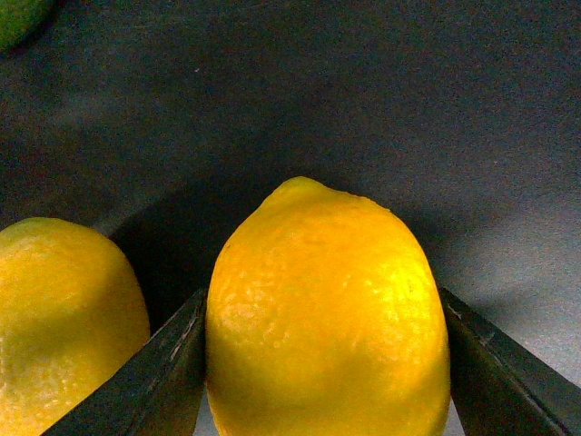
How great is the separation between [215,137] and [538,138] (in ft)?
0.38

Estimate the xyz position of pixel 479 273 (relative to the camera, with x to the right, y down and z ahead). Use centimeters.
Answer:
(6.5, 1.8, 12.3)

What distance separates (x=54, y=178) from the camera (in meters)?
0.16

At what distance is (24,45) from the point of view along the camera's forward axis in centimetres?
16.3

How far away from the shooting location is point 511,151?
12.2cm

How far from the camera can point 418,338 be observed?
75 millimetres

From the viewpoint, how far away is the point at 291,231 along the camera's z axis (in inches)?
3.17

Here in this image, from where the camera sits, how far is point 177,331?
0.08 m

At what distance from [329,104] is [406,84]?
28 millimetres

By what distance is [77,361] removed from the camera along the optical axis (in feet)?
0.33

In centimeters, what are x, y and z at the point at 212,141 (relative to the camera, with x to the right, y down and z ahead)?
(-3.1, -3.2, 14.4)

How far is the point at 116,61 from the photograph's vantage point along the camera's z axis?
0.506 ft

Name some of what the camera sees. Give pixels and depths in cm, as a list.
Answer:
- lemon [327, 318]: 7.3 cm
- shelf [427, 118]: 12.8 cm

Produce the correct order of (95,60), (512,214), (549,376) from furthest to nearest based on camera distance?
(95,60) → (512,214) → (549,376)

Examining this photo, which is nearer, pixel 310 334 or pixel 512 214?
pixel 310 334

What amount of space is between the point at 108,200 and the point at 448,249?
5.35 inches

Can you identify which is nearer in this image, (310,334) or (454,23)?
(310,334)

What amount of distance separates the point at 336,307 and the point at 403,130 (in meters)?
0.08
